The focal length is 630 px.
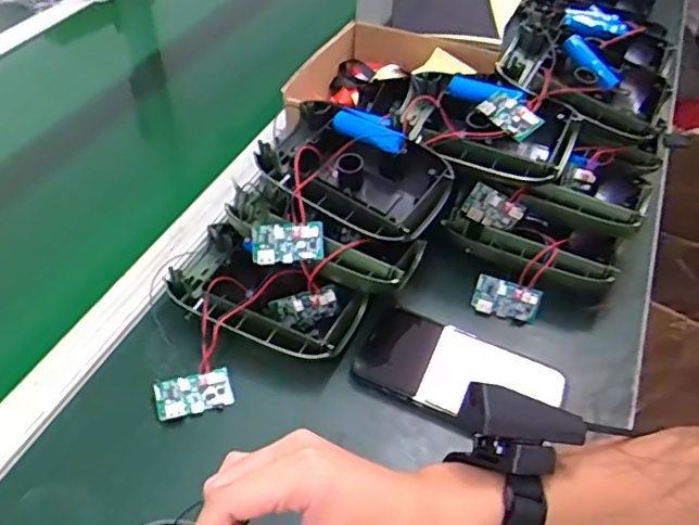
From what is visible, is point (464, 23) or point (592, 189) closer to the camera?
point (592, 189)

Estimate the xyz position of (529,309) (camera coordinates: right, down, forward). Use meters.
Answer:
(0.154, 0.041, 0.538)

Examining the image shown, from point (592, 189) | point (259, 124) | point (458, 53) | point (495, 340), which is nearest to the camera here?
point (495, 340)

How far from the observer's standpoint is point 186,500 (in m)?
0.435

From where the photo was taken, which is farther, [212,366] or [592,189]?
[592,189]

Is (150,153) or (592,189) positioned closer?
(592,189)

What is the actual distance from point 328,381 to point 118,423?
16.0 cm

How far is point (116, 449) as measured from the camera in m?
0.454

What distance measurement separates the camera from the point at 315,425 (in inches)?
18.88

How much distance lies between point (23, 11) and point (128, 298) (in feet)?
2.013

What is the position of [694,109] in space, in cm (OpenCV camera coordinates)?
(73.4, -32.7, 133.6)

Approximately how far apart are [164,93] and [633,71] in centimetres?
87.3

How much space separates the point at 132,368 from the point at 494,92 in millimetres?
383

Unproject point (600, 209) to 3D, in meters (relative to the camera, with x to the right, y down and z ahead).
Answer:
(0.217, -0.045, 0.542)

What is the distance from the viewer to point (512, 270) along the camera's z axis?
0.557 meters

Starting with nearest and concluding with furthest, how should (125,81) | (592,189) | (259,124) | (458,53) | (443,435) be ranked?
(443,435)
(592,189)
(458,53)
(125,81)
(259,124)

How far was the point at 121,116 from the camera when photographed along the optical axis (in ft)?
3.762

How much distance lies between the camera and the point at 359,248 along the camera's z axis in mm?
489

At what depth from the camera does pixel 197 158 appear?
4.247ft

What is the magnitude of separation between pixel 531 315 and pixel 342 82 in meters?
0.381

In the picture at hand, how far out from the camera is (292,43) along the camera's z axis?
130.7 centimetres

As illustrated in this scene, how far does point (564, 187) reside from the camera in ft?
1.823

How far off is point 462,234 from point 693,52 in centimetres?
101.5
